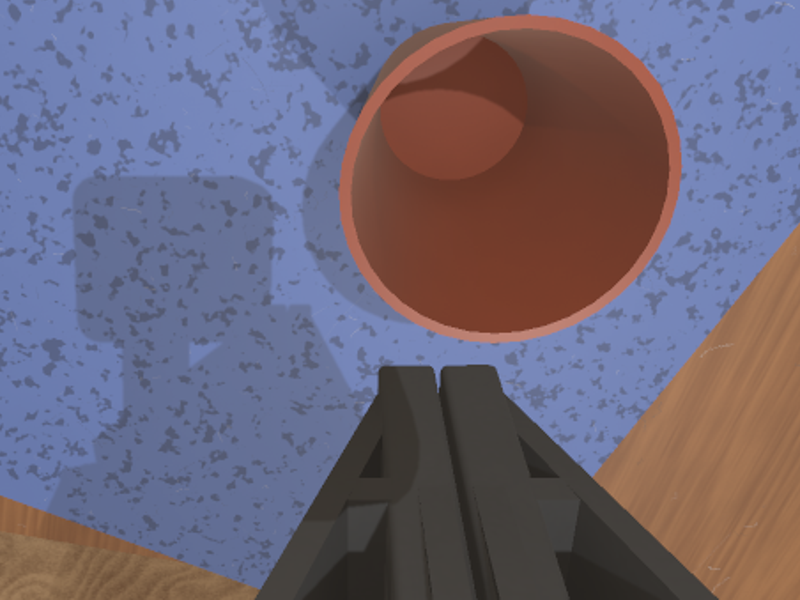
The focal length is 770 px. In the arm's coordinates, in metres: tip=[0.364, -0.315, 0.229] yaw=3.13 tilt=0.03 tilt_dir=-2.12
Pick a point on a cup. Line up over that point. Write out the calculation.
Cup: at (508, 176)
Spot straight below the gripper: (371, 122)
Gap right in the image ≈ 0.051 m
Gap up in the image ≈ -0.027 m
Image right, in the arm's axes = (cos(yaw), sin(yaw)) = (cos(3.13), sin(3.13)) = (-1.000, 0.012)
Image up, in the arm's axes = (-sin(yaw), cos(yaw)) = (-0.012, -1.000)
Move = gap right × image right + gap up × image up = 0.051 × (-1.000, 0.012) + (-0.027) × (-0.012, -1.000) = (-0.051, 0.028) m
Target = tip + move = (0.364, -0.315) + (-0.051, 0.028) = (0.313, -0.287) m
Distance to move = √((-0.051)² + 0.028²) = 0.058 m
Lined up before moving (within 0.02 m)? 0.058 ≥ 0.02, so no
